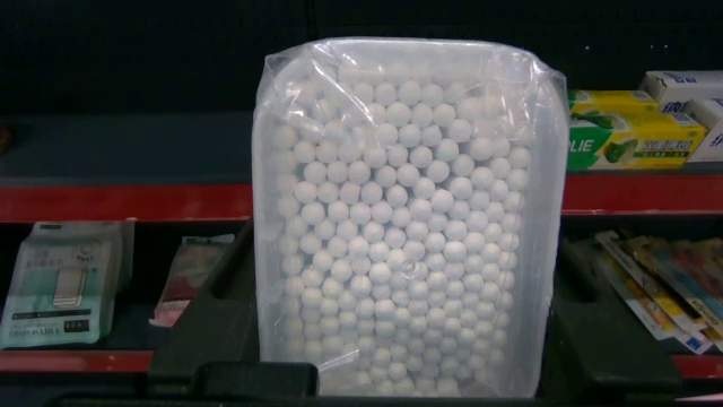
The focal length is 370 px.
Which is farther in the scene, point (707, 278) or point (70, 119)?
point (707, 278)

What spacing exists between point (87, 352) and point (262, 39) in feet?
2.13

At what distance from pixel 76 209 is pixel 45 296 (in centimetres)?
47.7

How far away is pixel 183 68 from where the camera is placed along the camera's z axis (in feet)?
2.02

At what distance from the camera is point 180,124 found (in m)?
0.47

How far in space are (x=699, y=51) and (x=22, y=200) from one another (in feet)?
3.06

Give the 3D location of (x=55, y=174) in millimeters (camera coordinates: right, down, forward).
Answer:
(-320, -30, 395)

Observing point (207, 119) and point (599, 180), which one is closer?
point (599, 180)

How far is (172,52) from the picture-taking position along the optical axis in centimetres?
60.2

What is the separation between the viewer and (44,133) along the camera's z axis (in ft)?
1.53

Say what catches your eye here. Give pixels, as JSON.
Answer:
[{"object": "clear-wrapped cotton swab pack", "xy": [412, 170]}]

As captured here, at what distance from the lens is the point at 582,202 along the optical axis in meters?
0.37

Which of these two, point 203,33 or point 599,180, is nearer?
point 599,180

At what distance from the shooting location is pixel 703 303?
0.68m

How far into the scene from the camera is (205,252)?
809 millimetres

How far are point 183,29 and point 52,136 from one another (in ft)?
0.81

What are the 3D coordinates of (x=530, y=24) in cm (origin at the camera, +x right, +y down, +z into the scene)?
(26.5, -27.3, 56.6)

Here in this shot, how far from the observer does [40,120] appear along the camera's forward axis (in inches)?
19.47
